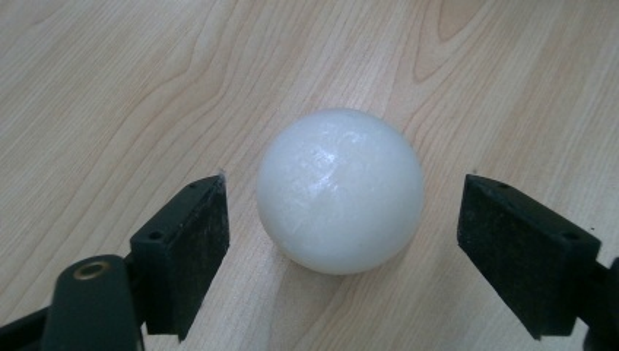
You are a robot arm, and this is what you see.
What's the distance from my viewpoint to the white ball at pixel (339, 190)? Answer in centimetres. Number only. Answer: 11.4
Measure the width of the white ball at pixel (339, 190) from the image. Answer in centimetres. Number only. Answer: 6.3
